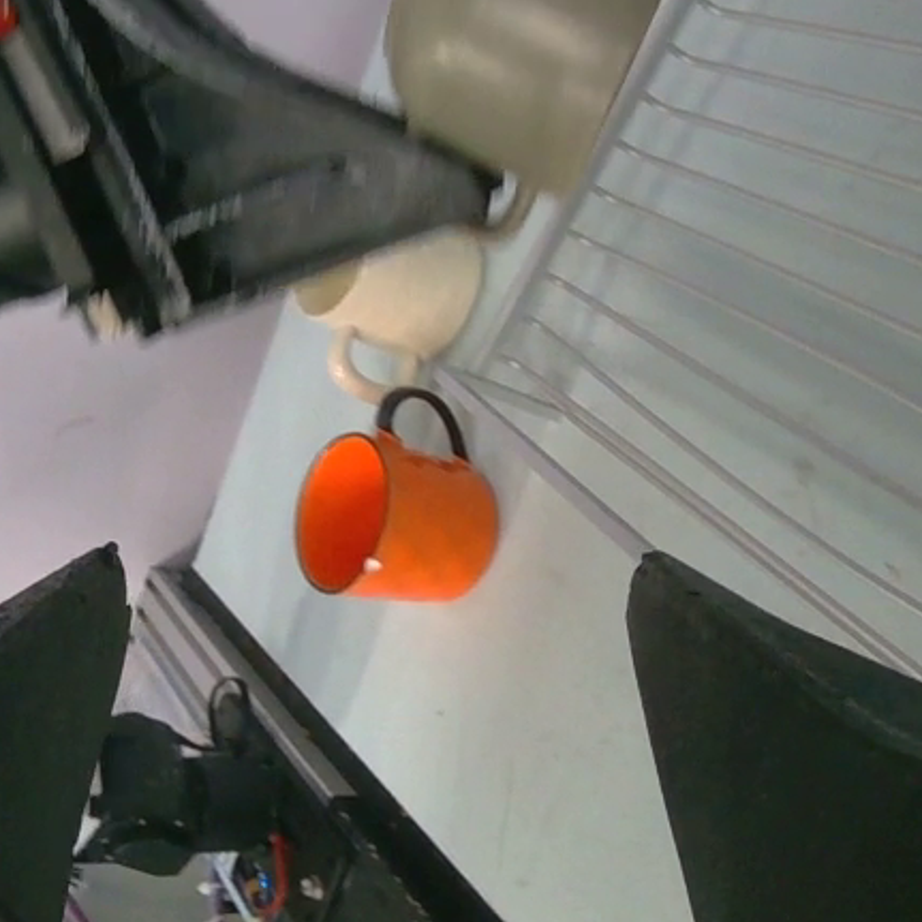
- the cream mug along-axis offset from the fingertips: 0.35 m.
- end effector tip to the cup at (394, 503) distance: 0.33 m.
